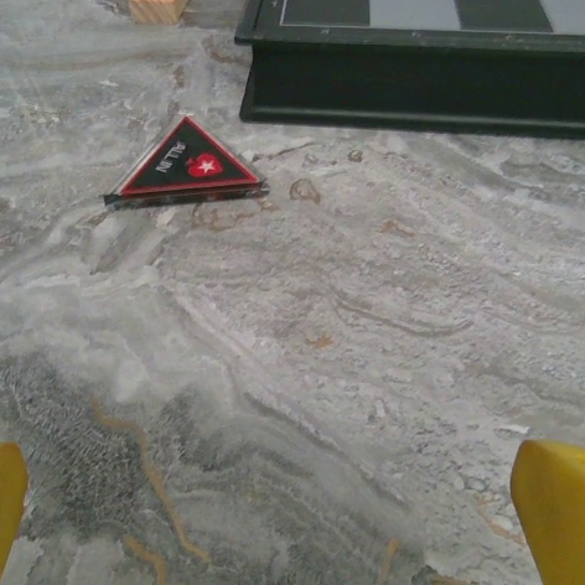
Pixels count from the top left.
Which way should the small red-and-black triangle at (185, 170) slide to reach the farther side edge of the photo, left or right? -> right
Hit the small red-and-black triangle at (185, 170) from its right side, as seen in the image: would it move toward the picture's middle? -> no
